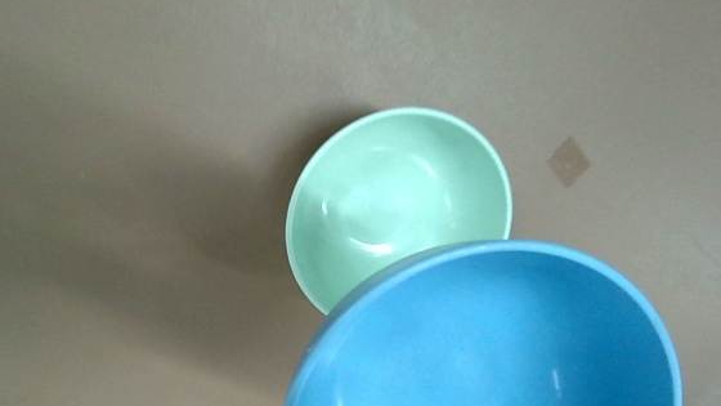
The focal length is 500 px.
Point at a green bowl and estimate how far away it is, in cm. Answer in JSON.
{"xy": [407, 182], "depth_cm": 31.5}
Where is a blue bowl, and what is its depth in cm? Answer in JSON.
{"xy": [493, 382], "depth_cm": 17.8}
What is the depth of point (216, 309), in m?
0.344
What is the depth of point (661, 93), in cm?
34.4
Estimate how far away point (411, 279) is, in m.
0.158
